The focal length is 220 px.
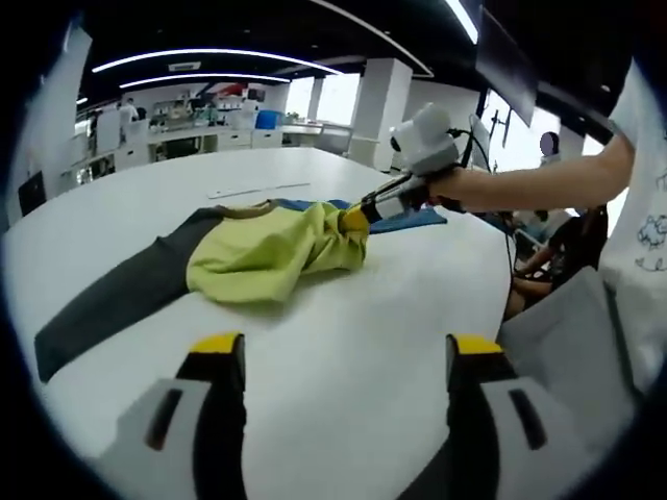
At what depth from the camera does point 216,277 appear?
0.768 feet

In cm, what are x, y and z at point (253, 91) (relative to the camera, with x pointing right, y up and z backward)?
(-214.4, 367.6, -402.5)

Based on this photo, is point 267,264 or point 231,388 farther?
point 267,264

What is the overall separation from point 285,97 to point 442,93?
515.3 centimetres

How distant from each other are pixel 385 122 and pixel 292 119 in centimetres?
235.7

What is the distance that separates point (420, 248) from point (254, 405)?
37.6 centimetres

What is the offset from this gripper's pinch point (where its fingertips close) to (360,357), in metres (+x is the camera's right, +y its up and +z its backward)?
(0.020, -0.063, -0.073)

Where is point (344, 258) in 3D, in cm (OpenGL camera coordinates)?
(0.2, -2.0, -29.9)

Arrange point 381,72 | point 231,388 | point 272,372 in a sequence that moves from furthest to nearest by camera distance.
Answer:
point 381,72 → point 272,372 → point 231,388

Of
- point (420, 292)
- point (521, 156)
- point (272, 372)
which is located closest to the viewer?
point (272, 372)

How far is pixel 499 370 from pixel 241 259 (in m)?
0.273

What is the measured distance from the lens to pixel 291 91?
6086 millimetres

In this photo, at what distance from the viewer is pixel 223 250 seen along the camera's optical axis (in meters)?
0.286

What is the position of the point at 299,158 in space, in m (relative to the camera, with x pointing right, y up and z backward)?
(-0.193, 0.380, -0.918)

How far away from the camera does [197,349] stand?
0.258 feet

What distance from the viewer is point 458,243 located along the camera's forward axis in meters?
0.466

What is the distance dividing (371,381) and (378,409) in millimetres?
30

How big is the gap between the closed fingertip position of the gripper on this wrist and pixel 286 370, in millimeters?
94

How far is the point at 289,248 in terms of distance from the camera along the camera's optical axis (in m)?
0.271

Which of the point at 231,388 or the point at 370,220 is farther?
the point at 370,220

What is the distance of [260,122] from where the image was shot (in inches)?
88.77

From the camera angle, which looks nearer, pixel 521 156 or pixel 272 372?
pixel 272 372

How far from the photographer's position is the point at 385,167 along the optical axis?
15.206 feet

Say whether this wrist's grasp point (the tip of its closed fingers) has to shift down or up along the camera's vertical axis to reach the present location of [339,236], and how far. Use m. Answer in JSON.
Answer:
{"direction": "up", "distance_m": 0.060}

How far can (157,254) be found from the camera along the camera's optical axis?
0.806ft

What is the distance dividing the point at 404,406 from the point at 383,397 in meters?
0.023

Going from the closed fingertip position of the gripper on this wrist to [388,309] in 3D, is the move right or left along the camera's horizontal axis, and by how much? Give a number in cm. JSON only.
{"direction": "right", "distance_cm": 5.9}
